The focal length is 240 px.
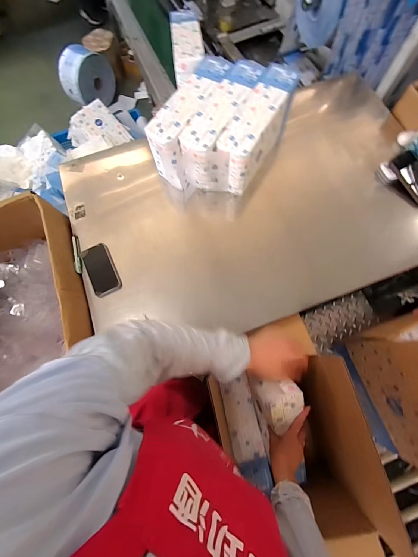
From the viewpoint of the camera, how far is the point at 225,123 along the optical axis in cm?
61.7

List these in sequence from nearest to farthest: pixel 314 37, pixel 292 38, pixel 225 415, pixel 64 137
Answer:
pixel 225 415 → pixel 64 137 → pixel 314 37 → pixel 292 38

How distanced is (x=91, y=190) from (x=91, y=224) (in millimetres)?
105

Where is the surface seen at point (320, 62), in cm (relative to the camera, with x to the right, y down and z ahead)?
(72.5, -140.3, 158.2)

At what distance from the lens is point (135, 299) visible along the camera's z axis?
66.0 cm

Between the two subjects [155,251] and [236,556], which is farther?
[155,251]

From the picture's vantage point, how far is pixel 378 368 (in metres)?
0.655

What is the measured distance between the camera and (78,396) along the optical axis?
0.653ft

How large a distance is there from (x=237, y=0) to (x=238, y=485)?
9.108ft

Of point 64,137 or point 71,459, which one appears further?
point 64,137

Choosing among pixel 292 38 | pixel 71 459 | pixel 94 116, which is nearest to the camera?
pixel 71 459

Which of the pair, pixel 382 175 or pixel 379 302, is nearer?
pixel 382 175

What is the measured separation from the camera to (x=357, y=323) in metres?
0.919

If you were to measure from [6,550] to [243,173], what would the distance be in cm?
69.4

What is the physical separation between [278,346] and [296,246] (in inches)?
16.90

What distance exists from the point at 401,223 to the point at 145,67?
1.039m

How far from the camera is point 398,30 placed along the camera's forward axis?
1.014 metres

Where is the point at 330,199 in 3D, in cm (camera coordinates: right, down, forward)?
(36.7, -23.8, 73.7)

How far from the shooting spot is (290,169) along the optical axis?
751mm

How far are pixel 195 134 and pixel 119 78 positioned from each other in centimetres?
184.2

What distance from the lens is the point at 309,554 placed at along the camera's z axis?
346 millimetres

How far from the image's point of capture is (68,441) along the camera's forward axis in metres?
0.168

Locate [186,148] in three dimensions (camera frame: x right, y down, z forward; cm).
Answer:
(-5.6, -32.6, 61.3)
